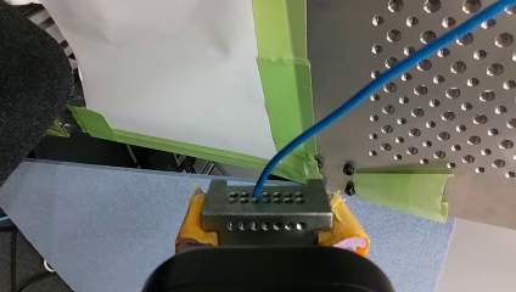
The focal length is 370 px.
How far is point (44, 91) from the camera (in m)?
0.397
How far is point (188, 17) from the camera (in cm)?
29.6
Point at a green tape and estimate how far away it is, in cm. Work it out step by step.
Position in the image: (409, 192)
Endpoints: (358, 196), (442, 198)
Span in the image = √((442 - 358)² + (198 - 196)²) = 84 px
Real span ≈ 7.6 cm
Distance = focal length × real span / span in the image = 370 × 7.6 / 84 = 33.5 cm
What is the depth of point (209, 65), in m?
0.322
